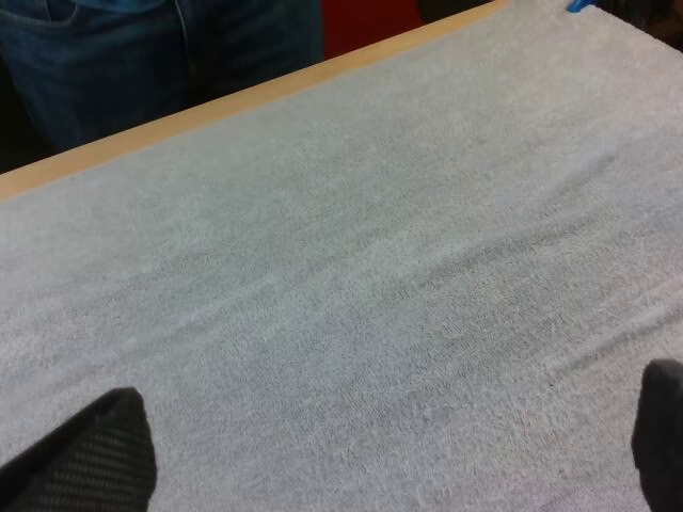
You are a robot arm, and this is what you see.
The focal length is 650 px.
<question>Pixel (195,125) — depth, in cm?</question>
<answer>About 71.1cm from the camera.</answer>
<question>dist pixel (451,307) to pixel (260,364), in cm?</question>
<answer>About 16.0cm apart.</answer>
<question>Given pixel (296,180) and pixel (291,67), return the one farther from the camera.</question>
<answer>The more distant is pixel (291,67).</answer>
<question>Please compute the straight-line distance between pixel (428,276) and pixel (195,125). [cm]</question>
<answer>Somewhere around 32.7cm.</answer>
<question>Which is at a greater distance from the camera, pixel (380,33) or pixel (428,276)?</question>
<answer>Pixel (380,33), by depth.</answer>
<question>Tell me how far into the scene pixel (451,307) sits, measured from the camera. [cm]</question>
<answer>Somewhere near 53.2cm.</answer>
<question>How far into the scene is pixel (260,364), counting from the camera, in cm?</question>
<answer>It's roughly 50.5cm from the lens.</answer>
